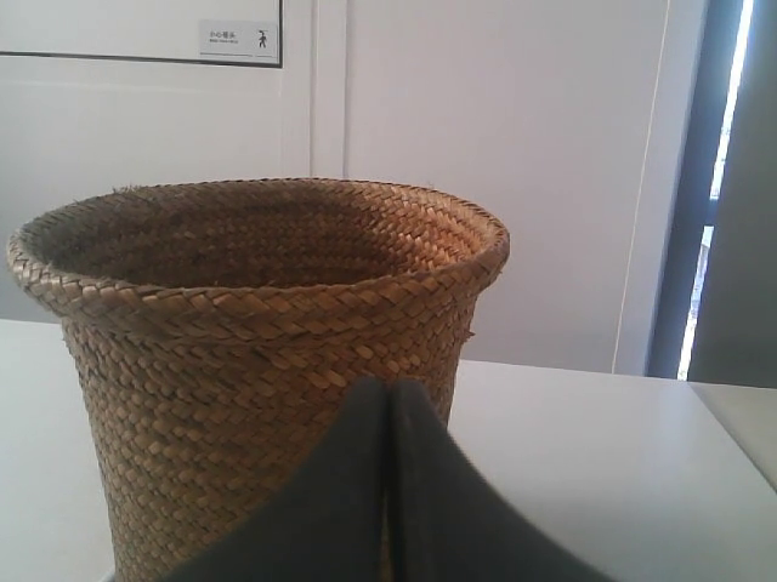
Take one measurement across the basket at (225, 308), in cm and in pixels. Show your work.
Physical size ≈ 22.2 cm
Edge pixels: (85, 401), (507, 257)
Size in the image = √((507 − 85)² + (401 − 257)²) = 446 px
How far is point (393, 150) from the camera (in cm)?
101.2
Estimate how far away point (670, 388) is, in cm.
69.2
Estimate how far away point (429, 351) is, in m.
0.277
